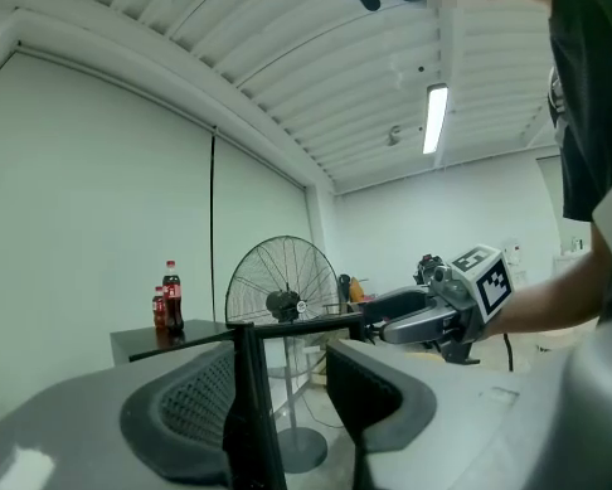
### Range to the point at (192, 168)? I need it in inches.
47.3 in.

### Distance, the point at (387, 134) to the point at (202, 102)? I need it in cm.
229.7 cm.

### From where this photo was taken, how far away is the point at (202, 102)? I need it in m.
1.134 m.

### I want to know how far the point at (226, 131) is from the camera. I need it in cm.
150.7 cm.

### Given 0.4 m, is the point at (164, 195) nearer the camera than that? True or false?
False.

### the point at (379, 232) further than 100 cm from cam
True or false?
True.

